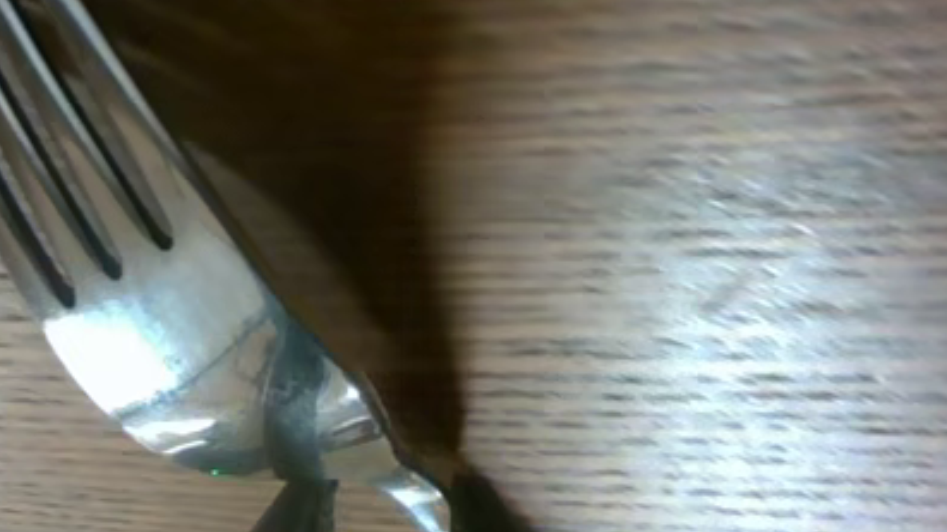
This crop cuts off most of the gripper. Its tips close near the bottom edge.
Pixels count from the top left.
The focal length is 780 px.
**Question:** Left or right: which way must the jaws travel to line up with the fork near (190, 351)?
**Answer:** Left.

